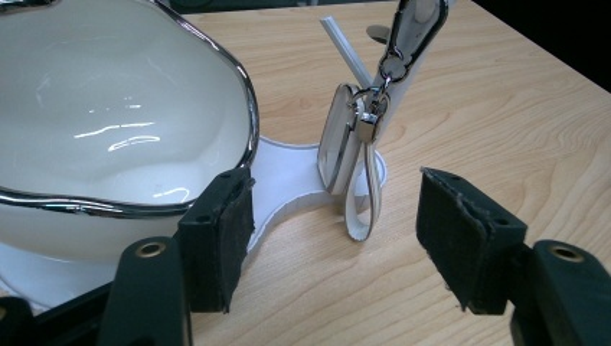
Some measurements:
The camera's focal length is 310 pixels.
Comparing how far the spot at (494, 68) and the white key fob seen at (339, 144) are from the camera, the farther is the spot at (494, 68).
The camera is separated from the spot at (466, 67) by 39 cm.
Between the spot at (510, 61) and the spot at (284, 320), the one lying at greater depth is the spot at (510, 61).
